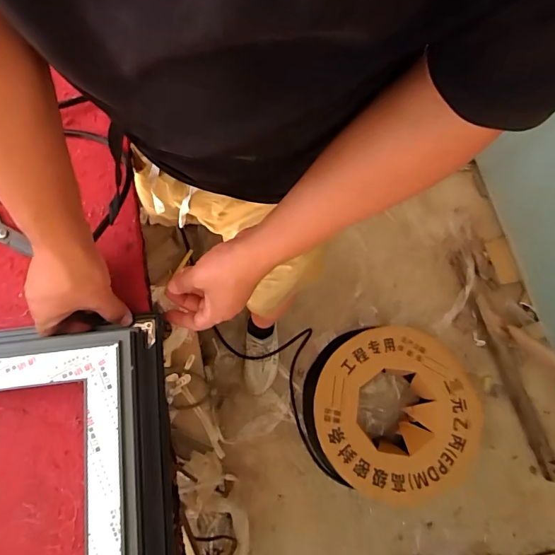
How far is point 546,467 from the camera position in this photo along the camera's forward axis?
1335 mm

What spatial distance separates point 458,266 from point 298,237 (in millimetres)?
1114

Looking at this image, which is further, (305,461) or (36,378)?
(305,461)

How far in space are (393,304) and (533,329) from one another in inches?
16.55

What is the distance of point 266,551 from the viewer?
1.235m

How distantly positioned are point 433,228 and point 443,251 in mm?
91

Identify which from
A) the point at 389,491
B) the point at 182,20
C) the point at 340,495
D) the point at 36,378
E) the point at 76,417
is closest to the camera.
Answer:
the point at 182,20

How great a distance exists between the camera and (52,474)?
47.1 centimetres

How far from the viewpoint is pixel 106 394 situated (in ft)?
1.420

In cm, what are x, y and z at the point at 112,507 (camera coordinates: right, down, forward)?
(-16.2, 22.5, 41.5)

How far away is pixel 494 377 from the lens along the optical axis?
137.1 cm

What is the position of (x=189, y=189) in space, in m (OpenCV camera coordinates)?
(-0.121, -0.121, 0.557)

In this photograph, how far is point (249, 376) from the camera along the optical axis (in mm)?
1258

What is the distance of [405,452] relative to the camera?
1205mm

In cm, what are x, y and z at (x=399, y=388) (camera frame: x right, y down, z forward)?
(37.5, 33.8, 131.7)

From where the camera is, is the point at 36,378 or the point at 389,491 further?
the point at 389,491

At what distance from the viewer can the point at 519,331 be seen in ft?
4.283

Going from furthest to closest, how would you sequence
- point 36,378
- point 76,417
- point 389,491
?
point 389,491 > point 76,417 > point 36,378

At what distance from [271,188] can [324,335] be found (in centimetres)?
89.6

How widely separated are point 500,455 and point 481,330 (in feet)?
1.233

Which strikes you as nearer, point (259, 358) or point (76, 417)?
point (76, 417)

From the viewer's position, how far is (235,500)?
3.824 ft

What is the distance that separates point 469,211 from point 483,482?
85.2 cm
